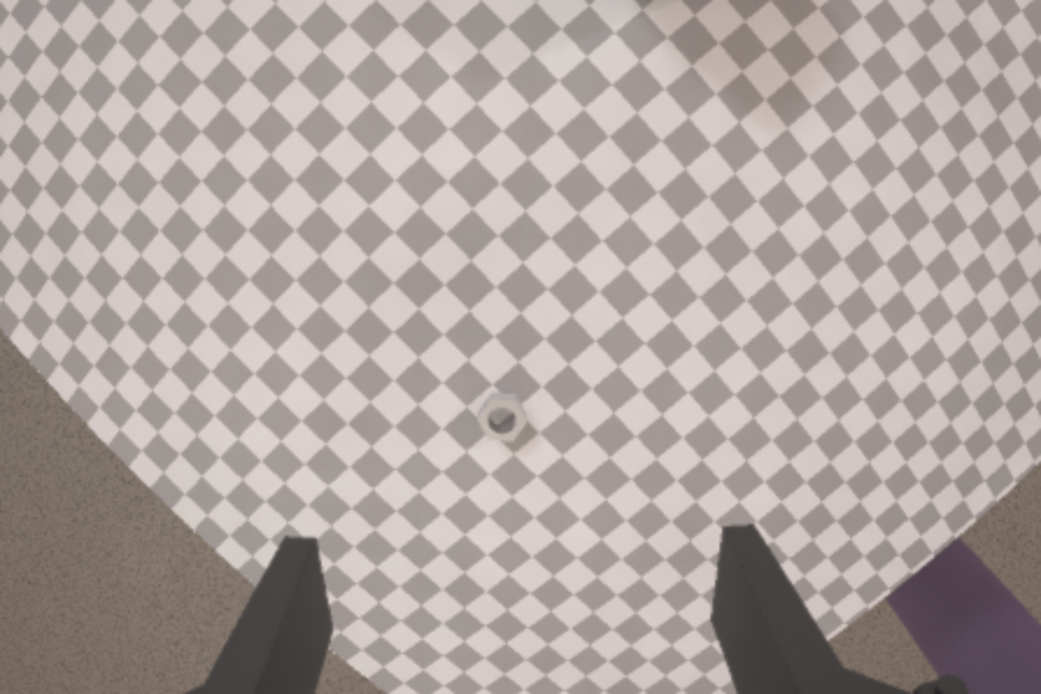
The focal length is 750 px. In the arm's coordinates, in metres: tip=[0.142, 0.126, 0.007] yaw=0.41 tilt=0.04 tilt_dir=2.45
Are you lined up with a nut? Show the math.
Nut: at (499, 429)
Going straight down, the gripper lands at: (521, 413)
Offset right in the image ≈ -0.007 m
Offset up in the image ≈ -0.006 m
Image right, in the arm's axes = (cos(yaw), sin(yaw)) = (cos(0.41), sin(0.41)) = (0.917, 0.399)
Image up, in the arm's axes = (-sin(yaw), cos(yaw)) = (-0.399, 0.917)
Move = offset right × image right + offset up × image up = -0.007 × (0.917, 0.399) + (-0.006) × (-0.399, 0.917) = (-0.004, -0.008) m
Target = tip + move = (0.142, 0.126) + (-0.004, -0.008) = (0.138, 0.118) m
Distance to move = √((-0.004)² + (-0.008)²) = 0.009 m
Lined up (within 0.02 m)? 0.009 < 0.02, so yes
